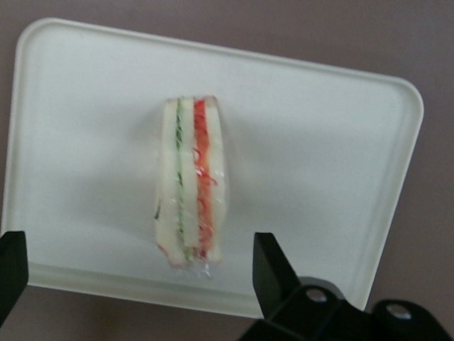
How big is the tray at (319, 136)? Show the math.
Real size: about 38.4 cm
Opposite edges: (8, 145), (392, 211)
Apparent size = sqrt((392 - 8)^2 + (211 - 145)^2) = 390 px
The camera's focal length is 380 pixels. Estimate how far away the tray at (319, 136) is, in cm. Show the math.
Distance = focal length * real size / apparent size = 380 * 38.4 / 390 = 37.4 cm
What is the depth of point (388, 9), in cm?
34.8
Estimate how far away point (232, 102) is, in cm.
36.3
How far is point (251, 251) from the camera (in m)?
0.39
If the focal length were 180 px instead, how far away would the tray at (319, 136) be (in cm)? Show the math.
Distance = focal length * real size / apparent size = 180 * 38.4 / 390 = 17.7 cm
